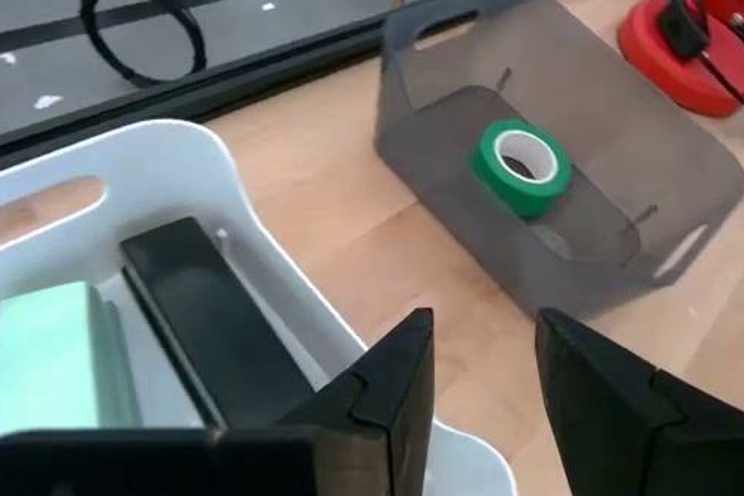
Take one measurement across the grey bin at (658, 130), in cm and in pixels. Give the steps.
True size ≈ 15.6 cm
Opposite edges: (456, 236), (615, 54)
Apparent size = √((615 − 456)² + (236 − 54)²) = 242 px
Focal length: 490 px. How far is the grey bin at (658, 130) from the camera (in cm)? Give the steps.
Depth = focal length × true size ÷ apparent size = 490 × 15.6 ÷ 242 = 31.6 cm
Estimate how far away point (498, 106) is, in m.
0.366
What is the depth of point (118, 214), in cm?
19.4
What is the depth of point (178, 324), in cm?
17.6
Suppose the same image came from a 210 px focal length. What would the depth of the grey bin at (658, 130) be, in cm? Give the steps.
Depth = focal length × true size ÷ apparent size = 210 × 15.6 ÷ 242 = 13.5 cm
